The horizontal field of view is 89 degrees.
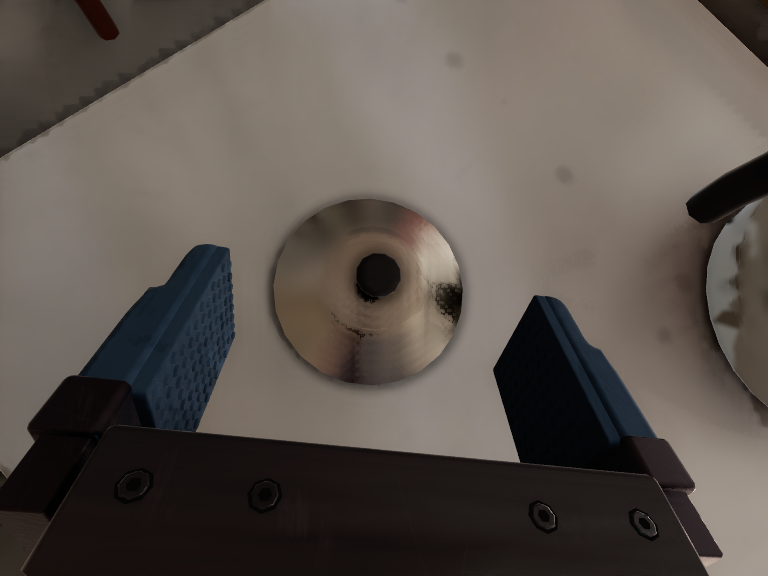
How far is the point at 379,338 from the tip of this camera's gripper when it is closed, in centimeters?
8.9

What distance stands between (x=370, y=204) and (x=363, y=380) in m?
0.108

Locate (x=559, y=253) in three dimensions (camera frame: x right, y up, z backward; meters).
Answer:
(0.120, 0.024, -0.265)

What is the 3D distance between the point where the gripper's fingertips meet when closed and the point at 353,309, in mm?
88

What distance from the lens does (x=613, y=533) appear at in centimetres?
6.2

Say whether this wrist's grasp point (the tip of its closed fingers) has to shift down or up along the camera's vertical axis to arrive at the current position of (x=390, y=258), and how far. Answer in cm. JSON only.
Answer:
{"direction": "up", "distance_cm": 2.5}

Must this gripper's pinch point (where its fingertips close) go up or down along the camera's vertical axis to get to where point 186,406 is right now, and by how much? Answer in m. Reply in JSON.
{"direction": "down", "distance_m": 0.019}

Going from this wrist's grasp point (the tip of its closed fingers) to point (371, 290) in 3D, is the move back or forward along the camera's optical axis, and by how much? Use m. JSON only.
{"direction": "forward", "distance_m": 0.069}

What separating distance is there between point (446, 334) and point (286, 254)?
107 mm

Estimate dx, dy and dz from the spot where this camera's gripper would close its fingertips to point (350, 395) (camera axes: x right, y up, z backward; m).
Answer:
(-0.018, -0.053, -0.095)

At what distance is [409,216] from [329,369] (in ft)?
0.349

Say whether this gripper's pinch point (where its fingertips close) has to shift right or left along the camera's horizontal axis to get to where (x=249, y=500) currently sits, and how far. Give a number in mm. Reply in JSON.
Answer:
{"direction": "left", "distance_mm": 17}

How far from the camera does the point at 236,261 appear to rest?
232 mm

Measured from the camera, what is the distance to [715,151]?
0.998ft

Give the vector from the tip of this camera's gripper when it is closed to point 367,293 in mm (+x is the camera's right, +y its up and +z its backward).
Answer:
(-7, 7, -71)

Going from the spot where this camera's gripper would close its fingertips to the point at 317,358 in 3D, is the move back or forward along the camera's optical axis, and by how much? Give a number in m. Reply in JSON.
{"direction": "forward", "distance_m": 0.090}

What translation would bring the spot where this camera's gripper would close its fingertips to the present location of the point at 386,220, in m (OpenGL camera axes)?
(0.003, 0.051, -0.107)

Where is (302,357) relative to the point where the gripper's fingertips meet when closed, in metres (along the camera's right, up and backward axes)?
(-0.045, -0.030, -0.091)

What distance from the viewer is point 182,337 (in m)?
0.087

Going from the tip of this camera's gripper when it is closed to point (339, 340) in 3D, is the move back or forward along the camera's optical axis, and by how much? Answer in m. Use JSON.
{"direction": "forward", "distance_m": 0.087}
